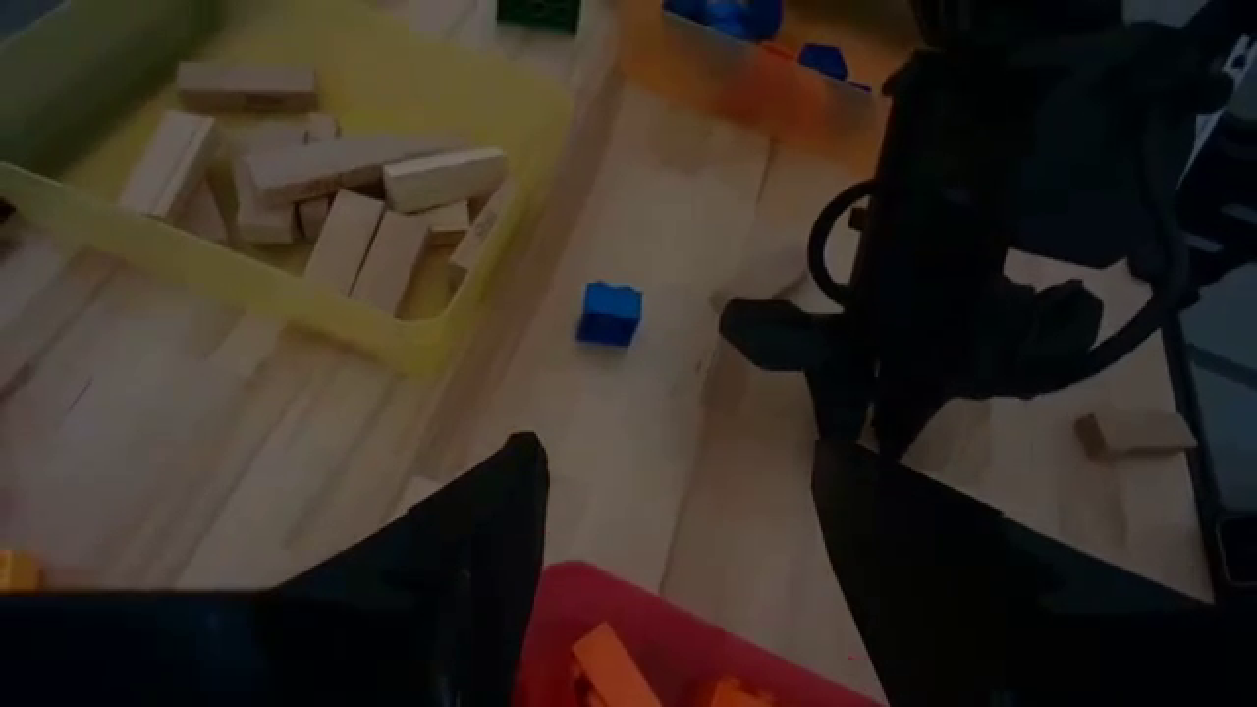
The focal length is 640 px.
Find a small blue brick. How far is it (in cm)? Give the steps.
Pixel: (613, 303)
Edges: (584, 311), (640, 320)
Apparent span = √((640 - 584)² + (320 - 311)²) = 57 px
Physical span ≈ 3.1 cm
Depth = focal length · physical span / apparent span = 640 · 3.1 / 57 = 34.8 cm
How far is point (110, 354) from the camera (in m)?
0.310
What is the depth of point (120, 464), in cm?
28.8
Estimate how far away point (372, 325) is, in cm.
29.5
